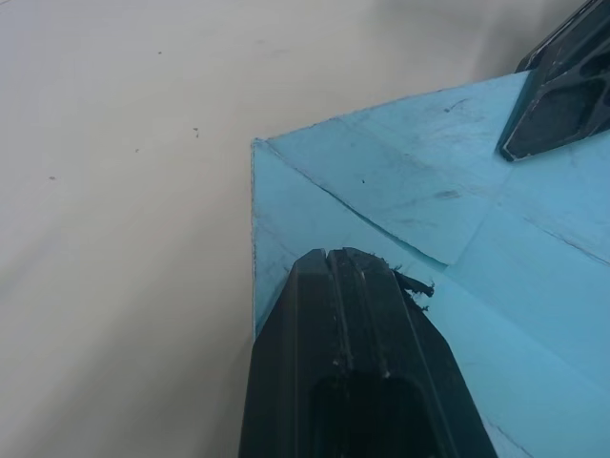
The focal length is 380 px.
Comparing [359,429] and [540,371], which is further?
[540,371]

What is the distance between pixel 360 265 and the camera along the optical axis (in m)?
0.077

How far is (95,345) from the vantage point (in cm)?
9.3

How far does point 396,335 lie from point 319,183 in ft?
0.185

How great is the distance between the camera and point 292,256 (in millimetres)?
97

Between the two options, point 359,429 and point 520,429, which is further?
point 520,429

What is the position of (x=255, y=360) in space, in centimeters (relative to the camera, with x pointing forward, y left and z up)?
(6.4, 0.8, -2.2)

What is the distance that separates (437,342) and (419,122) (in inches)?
2.86

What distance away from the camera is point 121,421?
0.277 ft

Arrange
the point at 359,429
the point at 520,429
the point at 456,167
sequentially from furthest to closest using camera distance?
the point at 456,167
the point at 520,429
the point at 359,429

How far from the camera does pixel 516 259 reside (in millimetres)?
100

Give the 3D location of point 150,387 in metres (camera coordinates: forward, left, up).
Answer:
(0.088, 0.037, -0.038)

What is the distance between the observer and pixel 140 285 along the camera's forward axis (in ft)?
0.328

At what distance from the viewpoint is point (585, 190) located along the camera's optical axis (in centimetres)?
10.8

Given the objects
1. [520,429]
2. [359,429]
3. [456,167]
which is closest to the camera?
[359,429]

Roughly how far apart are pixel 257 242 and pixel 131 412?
0.050 meters

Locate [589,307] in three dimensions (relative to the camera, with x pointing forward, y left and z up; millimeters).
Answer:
(94, -72, -20)

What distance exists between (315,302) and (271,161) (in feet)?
0.186

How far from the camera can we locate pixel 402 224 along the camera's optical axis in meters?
0.104

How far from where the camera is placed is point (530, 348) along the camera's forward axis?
0.090 m

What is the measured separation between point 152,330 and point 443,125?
0.331 ft
